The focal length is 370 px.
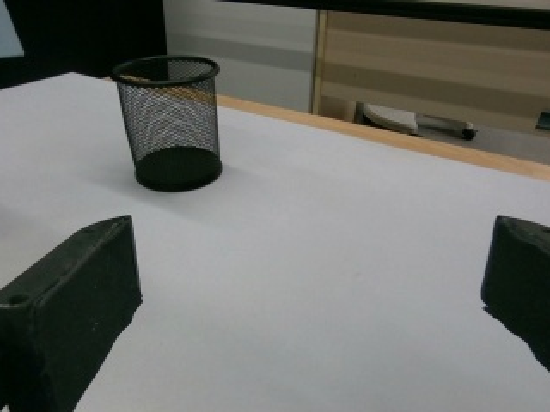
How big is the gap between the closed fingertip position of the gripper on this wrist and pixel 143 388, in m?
0.131

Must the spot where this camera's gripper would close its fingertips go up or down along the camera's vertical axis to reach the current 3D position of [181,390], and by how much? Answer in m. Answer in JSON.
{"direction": "down", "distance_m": 0.084}

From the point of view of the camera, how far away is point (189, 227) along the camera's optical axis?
291 millimetres

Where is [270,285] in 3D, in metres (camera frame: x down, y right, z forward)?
(0.052, -0.003, 0.241)

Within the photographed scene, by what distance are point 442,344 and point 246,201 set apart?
0.602 ft

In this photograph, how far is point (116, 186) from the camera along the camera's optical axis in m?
0.338

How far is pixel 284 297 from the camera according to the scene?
233 mm

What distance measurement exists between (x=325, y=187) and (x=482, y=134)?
1.991 m

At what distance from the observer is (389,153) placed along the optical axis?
41.0cm

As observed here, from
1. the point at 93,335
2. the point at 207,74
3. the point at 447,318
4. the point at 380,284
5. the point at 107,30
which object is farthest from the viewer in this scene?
the point at 107,30

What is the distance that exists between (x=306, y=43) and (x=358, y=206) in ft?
4.245

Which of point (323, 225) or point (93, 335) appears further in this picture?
point (323, 225)

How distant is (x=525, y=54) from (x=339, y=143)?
108.7cm

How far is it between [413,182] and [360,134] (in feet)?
0.544

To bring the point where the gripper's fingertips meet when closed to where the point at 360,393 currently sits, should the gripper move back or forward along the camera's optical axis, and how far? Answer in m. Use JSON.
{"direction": "forward", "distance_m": 0.070}

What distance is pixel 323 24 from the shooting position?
1.417 m

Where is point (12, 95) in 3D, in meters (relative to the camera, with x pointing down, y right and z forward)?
(-0.163, -0.384, 0.544)

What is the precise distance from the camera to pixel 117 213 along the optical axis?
302mm

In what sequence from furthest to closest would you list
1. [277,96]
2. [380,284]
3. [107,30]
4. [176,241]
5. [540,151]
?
[540,151] → [277,96] → [107,30] → [176,241] → [380,284]

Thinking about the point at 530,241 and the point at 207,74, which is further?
the point at 207,74

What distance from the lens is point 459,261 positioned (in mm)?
264

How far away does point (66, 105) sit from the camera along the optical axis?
1.675ft

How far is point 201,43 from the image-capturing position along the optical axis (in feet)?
5.465

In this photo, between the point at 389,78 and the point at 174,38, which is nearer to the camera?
the point at 389,78

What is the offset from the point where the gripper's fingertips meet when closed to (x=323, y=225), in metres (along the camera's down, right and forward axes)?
(0.009, 0.030, 0.184)

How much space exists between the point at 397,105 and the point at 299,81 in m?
0.405

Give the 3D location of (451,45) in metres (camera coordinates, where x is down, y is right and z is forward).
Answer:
(-0.539, 0.590, 1.242)
